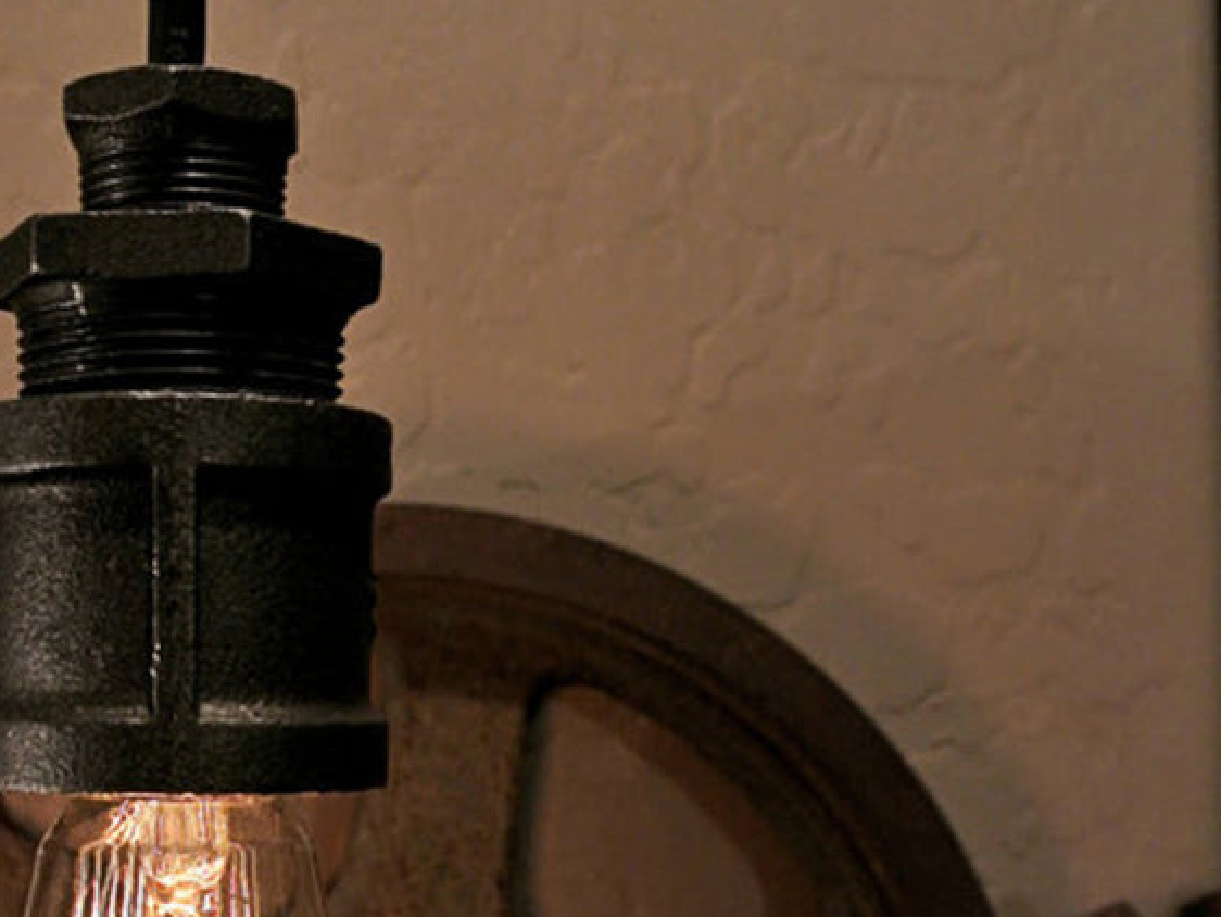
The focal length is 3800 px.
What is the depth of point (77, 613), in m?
0.502
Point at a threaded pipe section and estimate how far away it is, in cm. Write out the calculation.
Position in the image: (172, 346)
Edge pixels: (20, 337), (337, 350)
Span in the image = √((337 − 20)² + (350 − 337)²) = 317 px
Physical span ≈ 4.2 cm
Distance from the camera = focal length × physical span / span in the image = 3800 × 4.2 / 317 = 50.3 cm
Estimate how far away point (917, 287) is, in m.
0.681
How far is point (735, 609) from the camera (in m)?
0.655
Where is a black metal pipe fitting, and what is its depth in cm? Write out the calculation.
Position in the image: (181, 463)
Edge pixels: (174, 789), (181, 7)
Span in the image = √((181 − 174)² + (789 − 7)²) = 782 px
Physical span ≈ 10.3 cm
Distance from the camera = focal length × physical span / span in the image = 3800 × 10.3 / 782 = 50.1 cm
